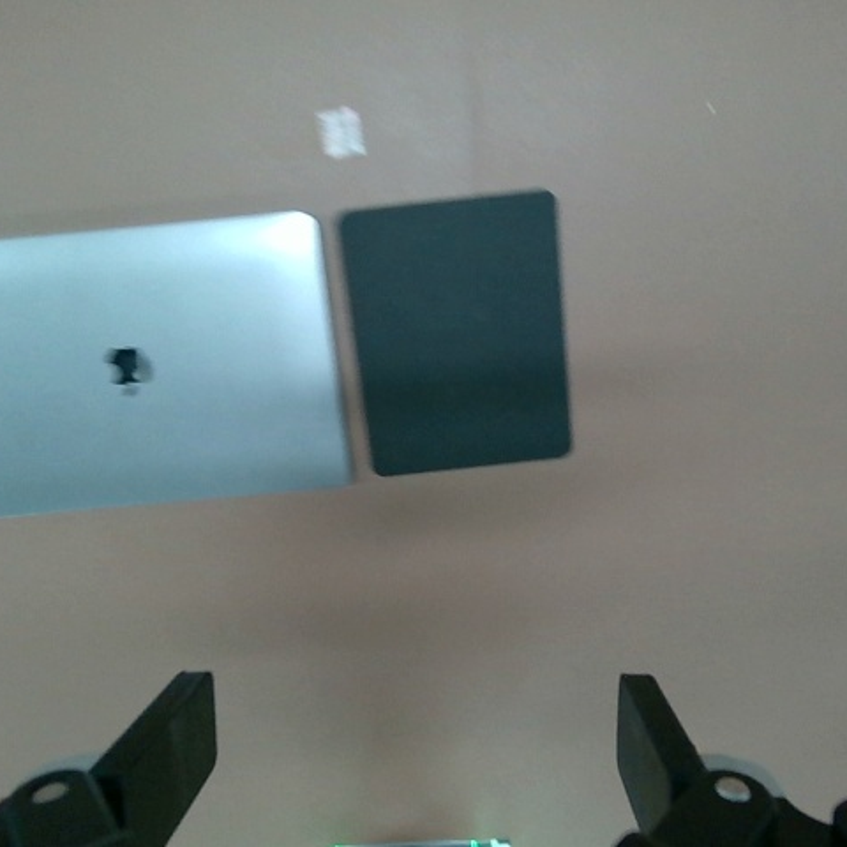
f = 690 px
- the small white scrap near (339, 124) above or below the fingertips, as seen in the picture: Above.
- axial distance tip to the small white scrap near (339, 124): 34 centimetres.
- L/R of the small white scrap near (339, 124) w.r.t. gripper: Left.
